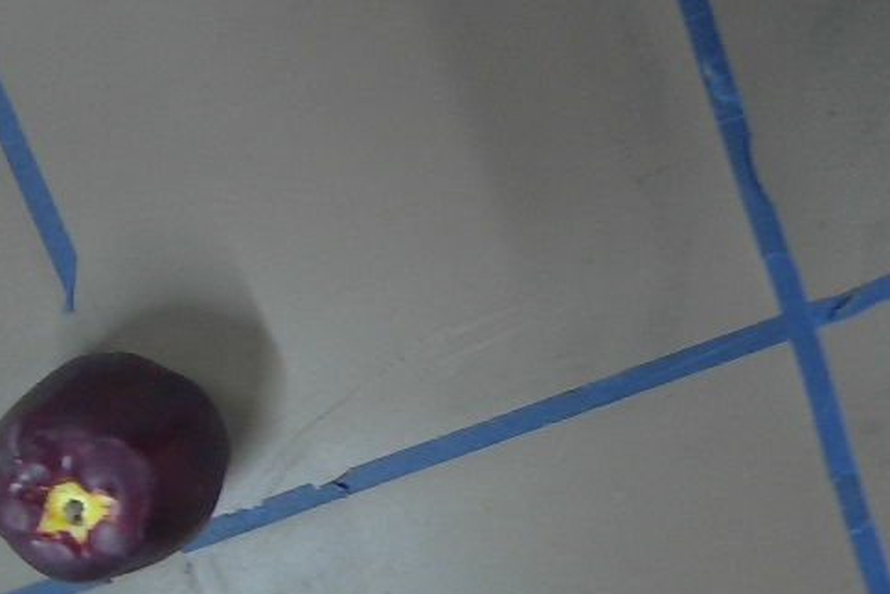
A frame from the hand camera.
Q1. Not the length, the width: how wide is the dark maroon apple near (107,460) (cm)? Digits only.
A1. 7.9

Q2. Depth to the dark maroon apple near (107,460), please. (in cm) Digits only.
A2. 25.5

